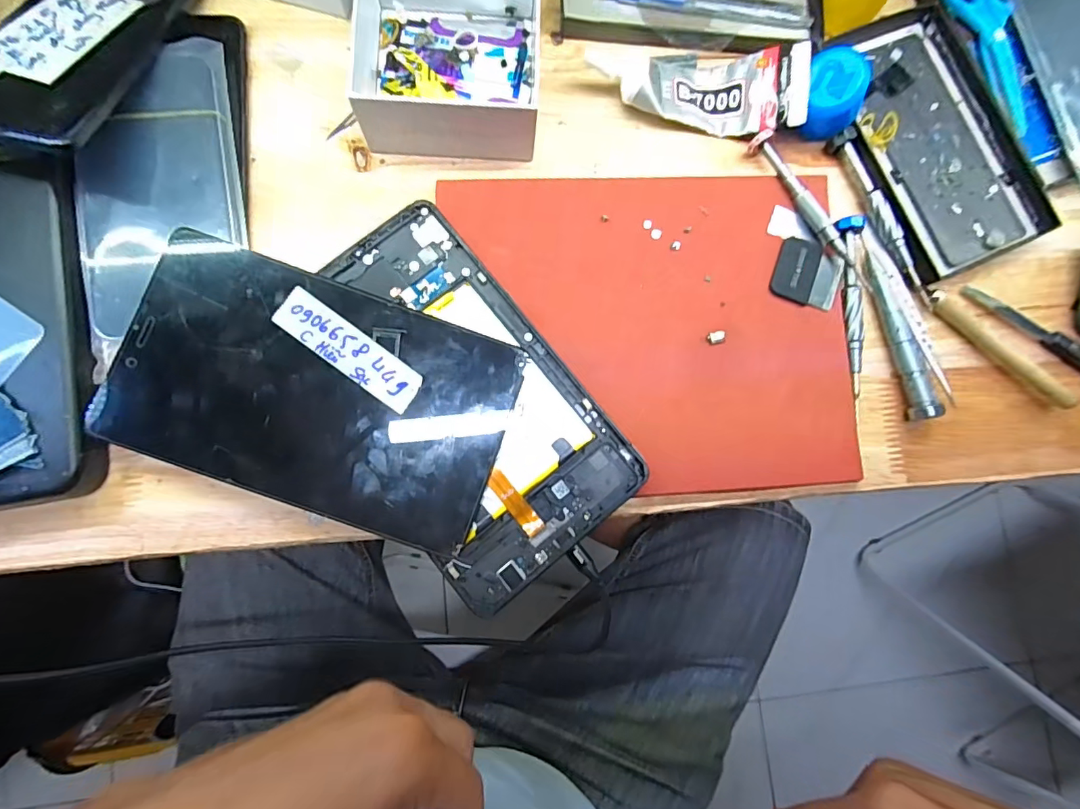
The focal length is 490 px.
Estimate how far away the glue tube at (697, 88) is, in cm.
30.2
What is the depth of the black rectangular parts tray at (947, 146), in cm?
32.3
